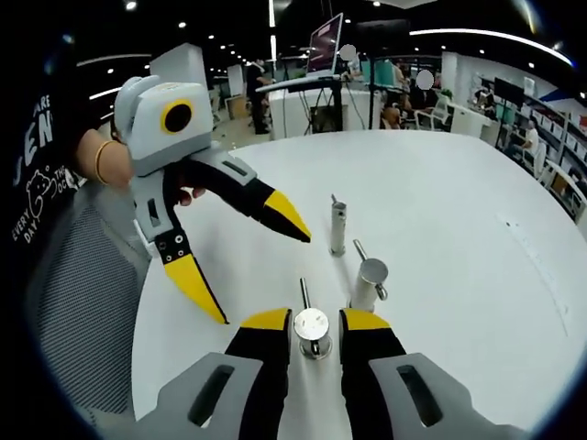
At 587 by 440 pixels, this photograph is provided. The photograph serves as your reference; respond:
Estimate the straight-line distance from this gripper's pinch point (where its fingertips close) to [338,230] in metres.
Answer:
0.08

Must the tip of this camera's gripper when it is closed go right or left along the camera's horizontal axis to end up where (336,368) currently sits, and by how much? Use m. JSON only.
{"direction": "right", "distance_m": 0.020}

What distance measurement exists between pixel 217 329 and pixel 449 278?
0.25m

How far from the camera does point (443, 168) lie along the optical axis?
13.64 inches

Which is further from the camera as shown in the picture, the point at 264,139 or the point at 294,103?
the point at 264,139

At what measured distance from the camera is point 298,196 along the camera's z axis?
29.6 cm

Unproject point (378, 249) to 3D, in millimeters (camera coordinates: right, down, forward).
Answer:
(81, 29, 207)

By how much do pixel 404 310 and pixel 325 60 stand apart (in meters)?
0.71

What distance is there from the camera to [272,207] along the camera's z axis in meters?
0.14

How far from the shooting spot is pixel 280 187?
32.0 centimetres

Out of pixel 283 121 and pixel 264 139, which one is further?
pixel 264 139

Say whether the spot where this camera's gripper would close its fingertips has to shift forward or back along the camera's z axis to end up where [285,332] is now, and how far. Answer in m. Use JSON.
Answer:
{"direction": "back", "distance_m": 0.042}

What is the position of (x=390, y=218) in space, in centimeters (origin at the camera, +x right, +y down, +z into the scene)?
(11.2, -0.7, 24.3)

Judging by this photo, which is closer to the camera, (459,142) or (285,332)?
(285,332)

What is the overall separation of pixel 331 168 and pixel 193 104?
286 millimetres

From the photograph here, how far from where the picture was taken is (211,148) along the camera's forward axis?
0.504 ft

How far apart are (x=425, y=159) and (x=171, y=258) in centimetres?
48.7

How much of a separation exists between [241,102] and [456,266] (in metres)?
5.06

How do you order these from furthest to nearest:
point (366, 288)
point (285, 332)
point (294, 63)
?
point (294, 63) → point (366, 288) → point (285, 332)

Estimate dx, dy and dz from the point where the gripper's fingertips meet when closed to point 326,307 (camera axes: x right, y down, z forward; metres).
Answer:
(0.015, 0.015, 0.039)

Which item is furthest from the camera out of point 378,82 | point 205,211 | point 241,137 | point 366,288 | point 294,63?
point 294,63

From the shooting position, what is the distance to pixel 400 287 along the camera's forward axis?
169 millimetres

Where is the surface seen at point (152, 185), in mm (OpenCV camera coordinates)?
(-116, -29, 110)

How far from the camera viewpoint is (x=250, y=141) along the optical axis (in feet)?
9.28

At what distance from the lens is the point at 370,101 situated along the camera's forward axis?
57.58 inches

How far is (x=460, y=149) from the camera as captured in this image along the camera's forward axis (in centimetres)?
44.4

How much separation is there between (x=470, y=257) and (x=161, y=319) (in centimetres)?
37.6
